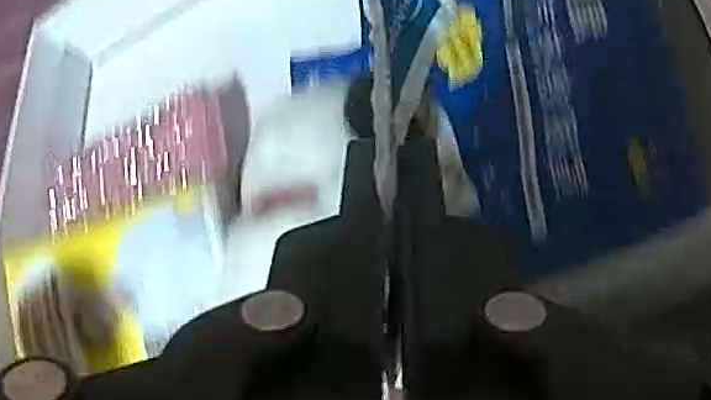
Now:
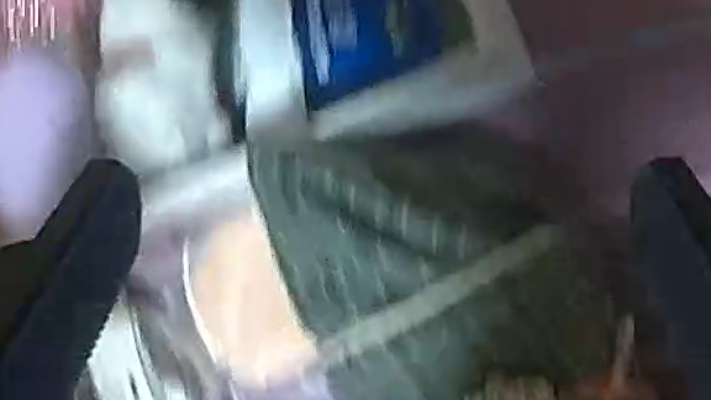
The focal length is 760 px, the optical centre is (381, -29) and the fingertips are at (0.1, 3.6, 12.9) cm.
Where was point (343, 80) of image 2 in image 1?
[567, 241]
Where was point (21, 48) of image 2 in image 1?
[145, 189]
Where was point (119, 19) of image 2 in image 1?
[272, 156]
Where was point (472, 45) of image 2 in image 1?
out of view
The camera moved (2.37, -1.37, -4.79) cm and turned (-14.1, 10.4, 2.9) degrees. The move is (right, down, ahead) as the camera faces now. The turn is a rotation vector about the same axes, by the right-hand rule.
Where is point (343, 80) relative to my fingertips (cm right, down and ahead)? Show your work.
Same point in image 1: (567, 241)
Lens distortion: too large to triangulate
Estimated depth ~ 21.8 cm
Right of the camera = (x - centre x) * depth / focal length = (343 - 381) * 21.8 / 760 = -1.1 cm
Down from the camera = (y - centre y) * depth / focal length = (80 - (-29)) * 21.8 / 760 = 3.1 cm
From the fingertips = (right, down, depth) - fingertips = (-1.1, 3.1, 21.8) - (0.1, 3.6, 12.9) = (-1.2, -0.5, 8.9) cm
If I closed now, would that point be between the fingertips? no
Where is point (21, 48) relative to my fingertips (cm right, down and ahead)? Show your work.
Same point in image 1: (145, 189)
Lens distortion: too large to triangulate
Estimated depth ~ 23.8 cm
Right of the camera ~ -12.3 cm
Down from the camera ~ 2.7 cm
From the fingertips = (right, down, depth) - fingertips = (-12.3, 2.7, 23.8) - (0.1, 3.6, 12.9) = (-12.4, -0.9, 10.9) cm
If I closed now, would that point be between the fingertips? no
